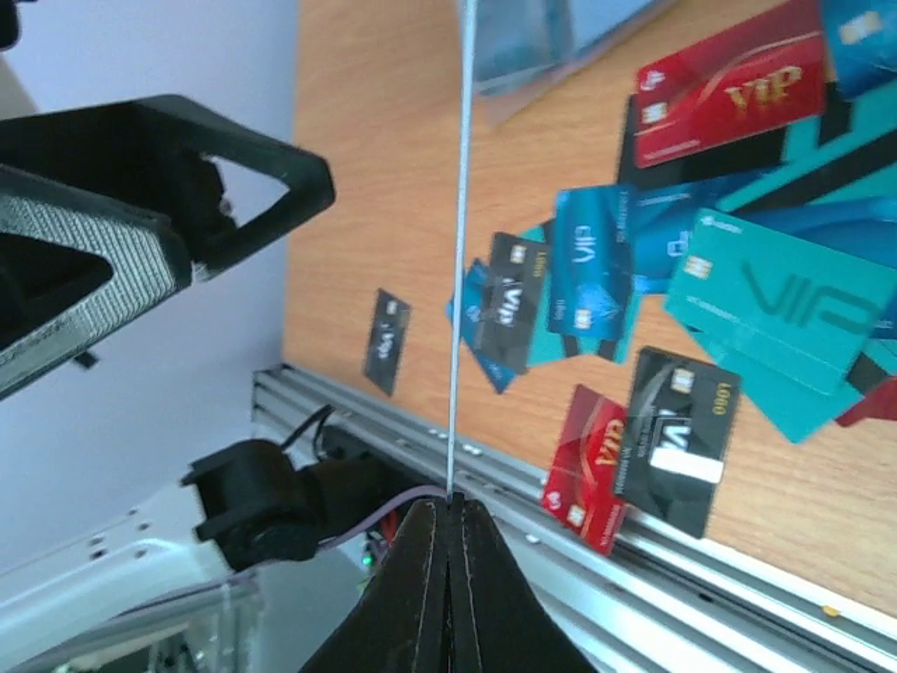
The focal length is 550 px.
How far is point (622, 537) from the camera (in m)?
0.31
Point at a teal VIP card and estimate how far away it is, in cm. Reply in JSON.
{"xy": [789, 302], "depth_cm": 23.1}
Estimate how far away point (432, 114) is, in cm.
43.1
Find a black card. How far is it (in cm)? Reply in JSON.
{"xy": [683, 400], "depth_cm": 27.3}
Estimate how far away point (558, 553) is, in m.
0.34
